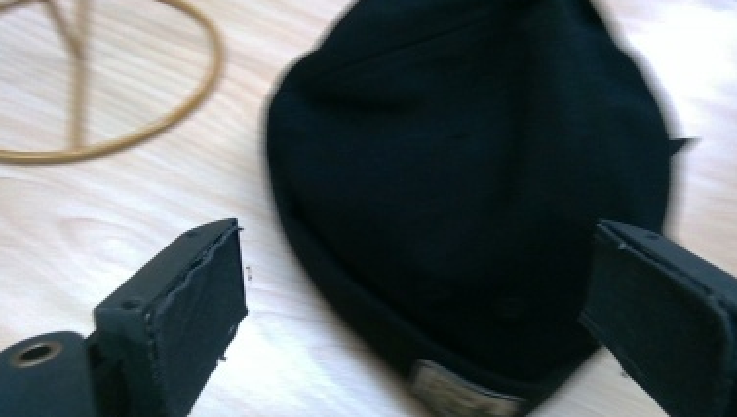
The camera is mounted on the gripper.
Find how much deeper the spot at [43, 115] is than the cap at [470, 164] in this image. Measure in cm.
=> 8.2 cm
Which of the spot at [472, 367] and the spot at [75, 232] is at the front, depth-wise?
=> The spot at [472, 367]
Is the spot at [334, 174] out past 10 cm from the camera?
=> Yes
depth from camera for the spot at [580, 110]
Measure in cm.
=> 13.0 cm
